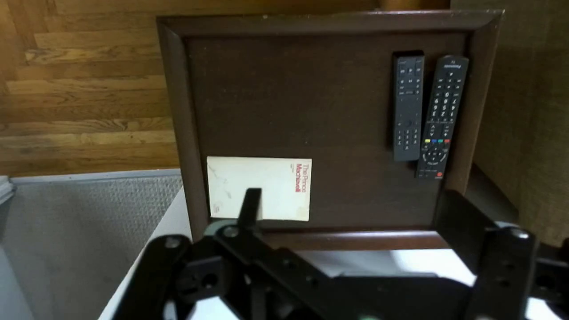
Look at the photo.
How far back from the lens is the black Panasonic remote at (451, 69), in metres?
0.502 meters.
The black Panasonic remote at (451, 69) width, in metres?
Roughly 0.049 meters.
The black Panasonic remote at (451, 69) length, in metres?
That's around 0.204 meters.
